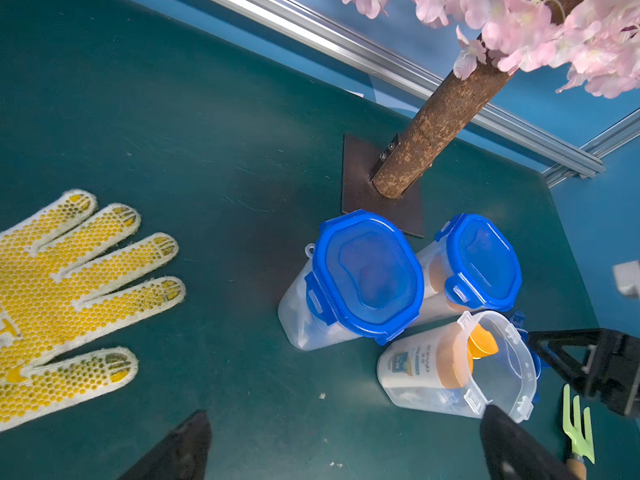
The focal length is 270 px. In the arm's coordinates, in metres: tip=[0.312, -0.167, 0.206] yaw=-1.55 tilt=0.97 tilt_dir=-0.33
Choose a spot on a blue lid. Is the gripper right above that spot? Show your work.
Blue lid: pixel (364, 280)
Where the gripper would land: (252, 399)
Offset right in the picture: about 0.044 m
Offset up in the picture: about 0.071 m
Picture right, in the arm's axes = (cos(yaw), sin(yaw)) = (cos(-1.55), sin(-1.55)) = (0.021, -1.000)
Picture up, in the arm's axes = (-sin(yaw), cos(yaw)) = (1.000, 0.021)
Move = offset right * picture right + offset up * picture up = 0.044 * (0.021, -1.000) + 0.071 * (1.000, 0.021) = (0.072, -0.043) m
Target = tip + move = (0.312, -0.167) + (0.072, -0.043) = (0.384, -0.210) m
Length of the move = sqrt(0.072^2 + (-0.043)^2) = 0.084 m
Lined up (within 0.02 m)? 0.084 >= 0.02, so no
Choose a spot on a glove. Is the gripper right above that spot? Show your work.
Glove: pixel (41, 303)
Where the gripper would land: (252, 399)
Offset right in the picture: about -0.169 m
Offset up in the picture: about 0.067 m
Picture right, in the arm's axes = (cos(yaw), sin(yaw)) = (cos(-1.55), sin(-1.55)) = (0.021, -1.000)
Picture up, in the arm's axes = (-sin(yaw), cos(yaw)) = (1.000, 0.021)
Move = offset right * picture right + offset up * picture up = -0.169 * (0.021, -1.000) + 0.067 * (1.000, 0.021) = (0.063, 0.170) m
Target = tip + move = (0.312, -0.167) + (0.063, 0.170) = (0.375, 0.003) m
Length of the move = sqrt(0.063^2 + 0.170^2) = 0.181 m
Lined up (within 0.02 m)? 0.181 >= 0.02, so no
